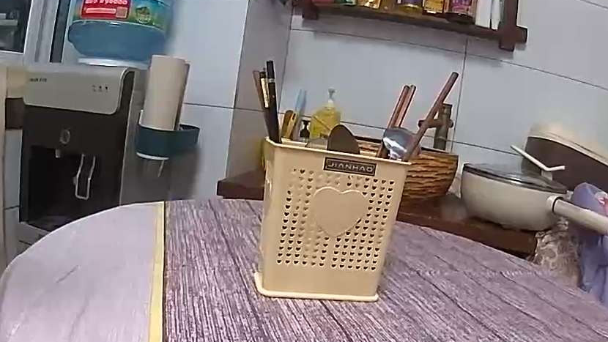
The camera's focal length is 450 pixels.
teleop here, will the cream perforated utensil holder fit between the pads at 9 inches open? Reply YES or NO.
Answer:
YES
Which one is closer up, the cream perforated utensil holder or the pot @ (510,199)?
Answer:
Closer: the cream perforated utensil holder
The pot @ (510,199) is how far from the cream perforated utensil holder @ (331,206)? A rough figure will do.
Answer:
Close to 27 inches.
